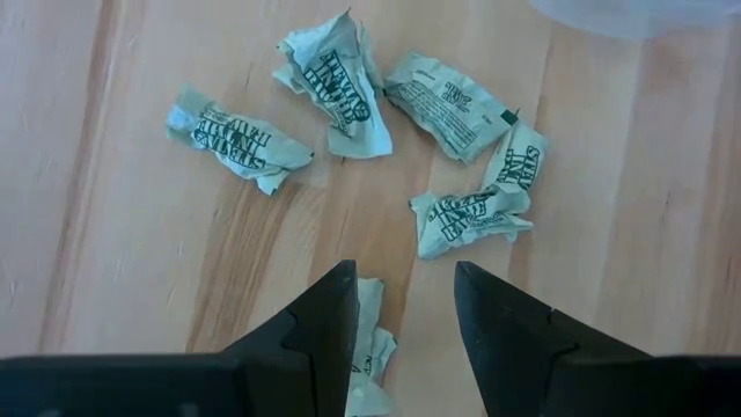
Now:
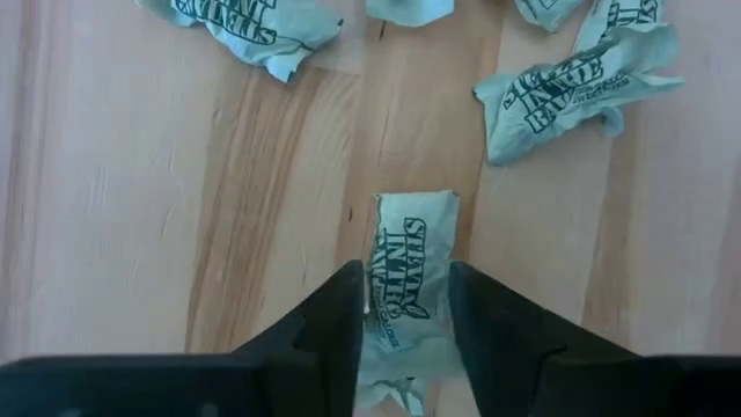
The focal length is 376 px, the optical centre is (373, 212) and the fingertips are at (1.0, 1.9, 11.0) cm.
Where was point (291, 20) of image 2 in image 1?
[276, 153]
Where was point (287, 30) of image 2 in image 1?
[273, 160]
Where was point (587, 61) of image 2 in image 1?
[477, 202]
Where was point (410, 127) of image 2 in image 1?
[361, 229]
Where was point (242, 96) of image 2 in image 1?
[236, 202]
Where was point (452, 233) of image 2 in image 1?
[377, 310]
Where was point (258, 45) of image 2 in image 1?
[251, 169]
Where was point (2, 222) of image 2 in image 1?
[47, 288]
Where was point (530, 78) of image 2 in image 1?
[445, 203]
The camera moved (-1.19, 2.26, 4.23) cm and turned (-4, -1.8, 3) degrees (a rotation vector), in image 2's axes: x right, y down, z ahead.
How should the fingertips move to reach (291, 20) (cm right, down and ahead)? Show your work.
Match in image 1: (276, 153)
Lens distortion: small
With the camera's turn undone = (276, 153) rotated by (4, 1.8, -3) degrees = (284, 131)
Shift in y = 131 - 20 = 111 px
Pixels from centre = 131 - 212 = -81 px
Depth = (focal length * move down - pixels from centre * move ahead) / shift = (376 * 2.26 - (-81) * 4.23) / 111 = (849.76 - (-342.63)) / 111 = 1192.39 / 111 = 10.7 cm
Right of the camera = (x - centre x) * depth / focal length = (291 - 373) * 10.7 / 376 = -2.3 cm
Down from the camera = (y - centre y) * depth / focal length = (20 - 212) * 10.7 / 376 = -5.5 cm
Offset = (right, down, depth) - fingertips = (-2.3, -5.5, 10.7) - (1.0, 1.9, 11.0) = (-3.3, -7.4, -0.3) cm
If I closed now, would that point be between the fingertips? no
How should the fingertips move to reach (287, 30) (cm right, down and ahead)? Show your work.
Match in image 1: (273, 160)
Lens distortion: small
With the camera's turn undone = (273, 160) rotated by (4, 1.8, -3) degrees = (281, 139)
Shift in y = 139 - 30 = 109 px
Pixels from centre = 139 - 212 = -73 px
Depth = (focal length * move down - pixels from centre * move ahead) / shift = (376 * 2.26 - (-73) * 4.23) / 109 = (849.76 - (-308.79)) / 109 = 1158.55 / 109 = 10.6 cm
Right of the camera = (x - centre x) * depth / focal length = (287 - 373) * 10.6 / 376 = -2.4 cm
Down from the camera = (y - centre y) * depth / focal length = (30 - 212) * 10.6 / 376 = -5.1 cm
Offset = (right, down, depth) - fingertips = (-2.4, -5.1, 10.6) - (1.0, 1.9, 11.0) = (-3.4, -7.0, -0.4) cm
If I closed now, would that point be between the fingertips? no
